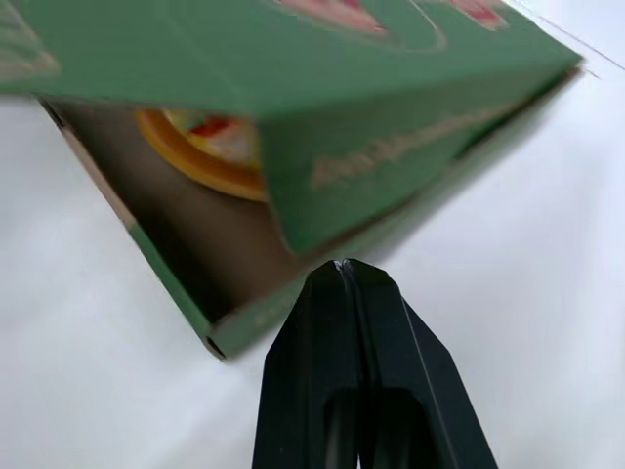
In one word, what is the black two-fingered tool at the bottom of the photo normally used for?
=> Gripping
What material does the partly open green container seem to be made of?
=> Thin cardboard
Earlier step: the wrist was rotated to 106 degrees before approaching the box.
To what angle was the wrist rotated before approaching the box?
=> 106 degrees
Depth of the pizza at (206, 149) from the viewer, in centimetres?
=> 18.2 centimetres
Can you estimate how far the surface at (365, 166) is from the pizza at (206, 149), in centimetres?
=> 10.0 centimetres
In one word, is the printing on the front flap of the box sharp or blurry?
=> Blurry
